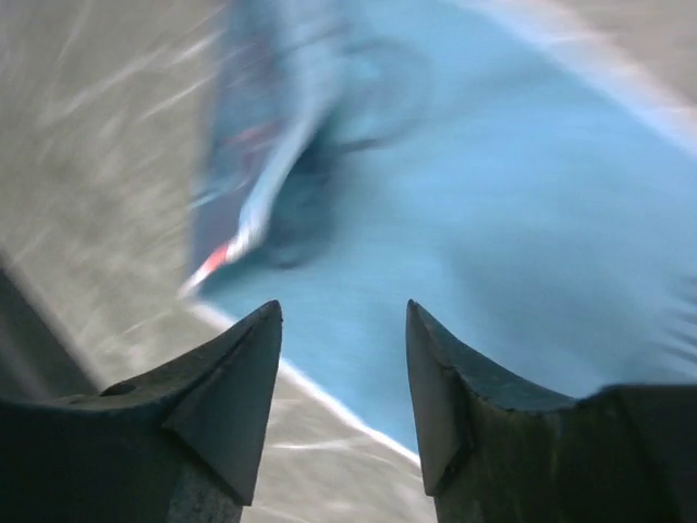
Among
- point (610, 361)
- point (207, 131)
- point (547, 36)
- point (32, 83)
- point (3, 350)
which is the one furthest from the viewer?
point (3, 350)

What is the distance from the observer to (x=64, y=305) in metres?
0.34

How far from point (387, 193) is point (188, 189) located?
5.39 inches

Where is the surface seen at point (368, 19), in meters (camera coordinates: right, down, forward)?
(0.006, -0.133, 0.236)

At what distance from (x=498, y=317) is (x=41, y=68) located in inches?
13.91

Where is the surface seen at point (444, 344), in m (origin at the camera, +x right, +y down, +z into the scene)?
(0.021, 0.021, 0.103)

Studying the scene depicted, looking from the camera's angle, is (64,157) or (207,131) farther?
(64,157)

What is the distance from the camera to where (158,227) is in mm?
303

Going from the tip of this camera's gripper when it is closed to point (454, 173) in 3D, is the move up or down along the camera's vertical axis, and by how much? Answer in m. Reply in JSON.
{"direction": "up", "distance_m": 0.067}

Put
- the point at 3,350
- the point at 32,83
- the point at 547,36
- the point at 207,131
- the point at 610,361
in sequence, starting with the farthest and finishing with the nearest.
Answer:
1. the point at 3,350
2. the point at 32,83
3. the point at 207,131
4. the point at 610,361
5. the point at 547,36

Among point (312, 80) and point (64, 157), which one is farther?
point (64, 157)

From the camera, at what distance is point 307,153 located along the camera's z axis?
26.2cm

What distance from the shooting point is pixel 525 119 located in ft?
0.74

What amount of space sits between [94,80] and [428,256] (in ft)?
0.84

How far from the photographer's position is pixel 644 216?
8.75 inches

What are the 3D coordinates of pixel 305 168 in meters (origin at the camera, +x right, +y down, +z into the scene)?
(-0.032, -0.056, 0.265)

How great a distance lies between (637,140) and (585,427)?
229 mm

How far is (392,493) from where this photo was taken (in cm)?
30.1

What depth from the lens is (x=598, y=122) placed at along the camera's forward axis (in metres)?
0.22

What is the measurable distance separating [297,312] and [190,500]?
216 millimetres

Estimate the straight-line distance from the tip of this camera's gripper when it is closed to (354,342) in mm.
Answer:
138

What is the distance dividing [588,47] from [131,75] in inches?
10.87

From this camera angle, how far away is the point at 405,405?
0.28 m

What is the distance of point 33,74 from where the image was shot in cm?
30.2

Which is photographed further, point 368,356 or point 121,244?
point 121,244

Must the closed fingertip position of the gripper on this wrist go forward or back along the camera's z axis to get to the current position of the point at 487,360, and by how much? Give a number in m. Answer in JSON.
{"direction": "back", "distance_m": 0.057}

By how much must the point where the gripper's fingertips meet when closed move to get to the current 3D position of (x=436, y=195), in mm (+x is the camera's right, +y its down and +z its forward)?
(51, -55, 98)
